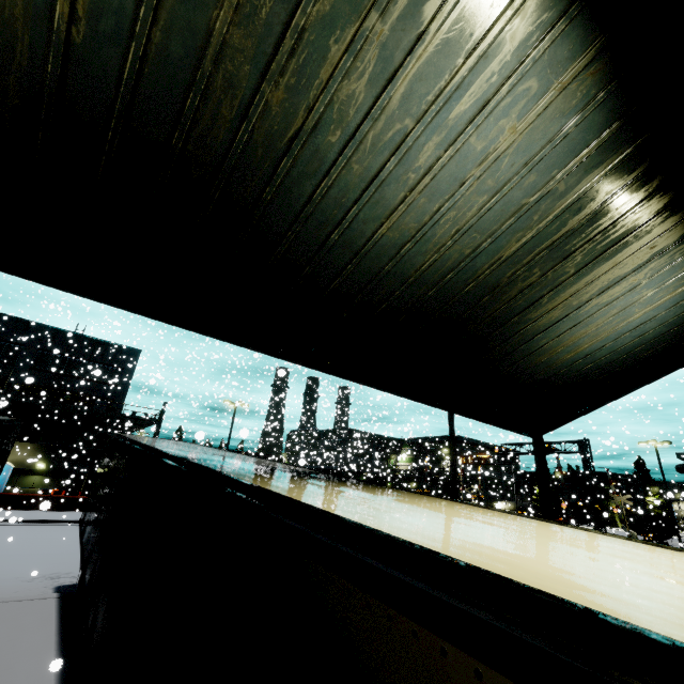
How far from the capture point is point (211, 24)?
2742 mm

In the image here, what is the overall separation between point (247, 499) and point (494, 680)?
1853 mm

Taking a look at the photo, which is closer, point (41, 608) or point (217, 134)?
point (217, 134)

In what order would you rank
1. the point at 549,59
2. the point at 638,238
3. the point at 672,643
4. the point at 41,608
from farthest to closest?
1. the point at 41,608
2. the point at 638,238
3. the point at 549,59
4. the point at 672,643

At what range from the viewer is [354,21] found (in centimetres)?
287

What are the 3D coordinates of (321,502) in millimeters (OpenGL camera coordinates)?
(-137, -1055, -2244)

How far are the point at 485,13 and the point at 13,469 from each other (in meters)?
41.0

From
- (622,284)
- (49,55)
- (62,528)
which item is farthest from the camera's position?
(62,528)

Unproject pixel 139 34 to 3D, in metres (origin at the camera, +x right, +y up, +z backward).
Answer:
(-1.61, 2.45, -2.72)

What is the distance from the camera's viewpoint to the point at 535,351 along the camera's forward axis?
283 inches

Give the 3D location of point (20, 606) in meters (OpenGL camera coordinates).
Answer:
(-7.61, -6.27, -8.10)

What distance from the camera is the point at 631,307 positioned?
6543 millimetres

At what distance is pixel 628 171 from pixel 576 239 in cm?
99

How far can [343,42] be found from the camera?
296 centimetres

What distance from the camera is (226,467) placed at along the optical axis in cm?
397

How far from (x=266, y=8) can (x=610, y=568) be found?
4.28m

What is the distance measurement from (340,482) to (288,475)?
2.20 feet

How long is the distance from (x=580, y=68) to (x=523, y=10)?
35.7 inches

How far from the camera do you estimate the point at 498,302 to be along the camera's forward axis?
5.84 metres

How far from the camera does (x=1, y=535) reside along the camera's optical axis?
1628cm

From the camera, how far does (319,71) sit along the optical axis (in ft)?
10.1

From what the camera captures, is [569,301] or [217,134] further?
[569,301]

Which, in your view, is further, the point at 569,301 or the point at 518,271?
the point at 569,301
